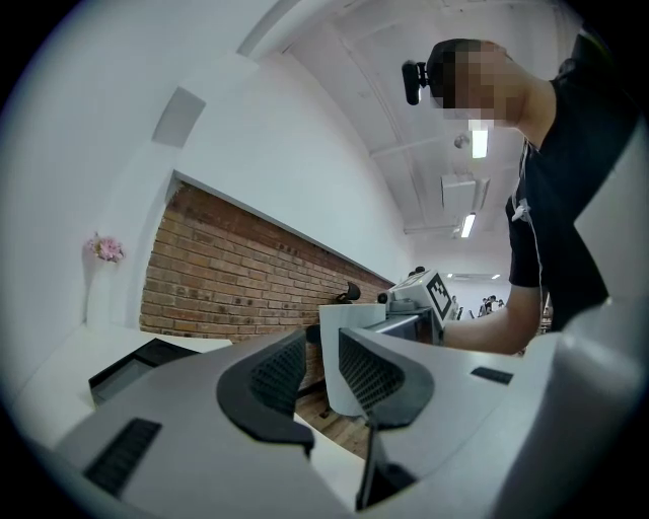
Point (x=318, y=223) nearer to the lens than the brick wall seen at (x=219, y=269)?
No
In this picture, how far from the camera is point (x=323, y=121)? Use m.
1.13 meters
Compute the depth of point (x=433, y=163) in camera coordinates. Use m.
1.90 meters
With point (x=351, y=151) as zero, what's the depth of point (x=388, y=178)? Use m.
0.81 meters
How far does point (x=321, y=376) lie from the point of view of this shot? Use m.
1.30 meters
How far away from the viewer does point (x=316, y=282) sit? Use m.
1.30 meters
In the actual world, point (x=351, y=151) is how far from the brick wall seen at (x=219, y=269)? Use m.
1.70 meters
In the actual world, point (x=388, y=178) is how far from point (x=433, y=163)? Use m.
0.78 meters
